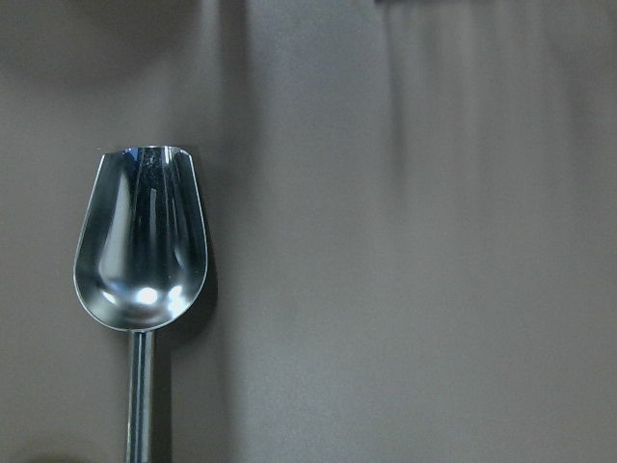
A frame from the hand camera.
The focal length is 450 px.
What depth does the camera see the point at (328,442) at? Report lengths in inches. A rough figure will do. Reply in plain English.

Somewhere near 14 in.

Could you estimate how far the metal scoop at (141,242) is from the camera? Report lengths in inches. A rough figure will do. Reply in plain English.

Roughly 13 in from the viewpoint.

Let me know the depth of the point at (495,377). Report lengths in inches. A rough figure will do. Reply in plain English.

I'd say 14 in.

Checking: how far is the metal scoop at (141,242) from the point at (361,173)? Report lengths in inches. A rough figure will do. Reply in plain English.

Best guess: 7 in.

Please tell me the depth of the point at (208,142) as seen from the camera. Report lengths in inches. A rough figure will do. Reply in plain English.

The camera is 14 in from the point at (208,142).

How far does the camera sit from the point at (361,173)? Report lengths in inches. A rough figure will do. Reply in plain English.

Estimated at 14 in.

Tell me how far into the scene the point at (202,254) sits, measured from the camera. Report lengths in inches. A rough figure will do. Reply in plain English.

Looks like 13 in.

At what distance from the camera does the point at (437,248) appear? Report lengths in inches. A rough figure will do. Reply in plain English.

Estimated at 14 in.

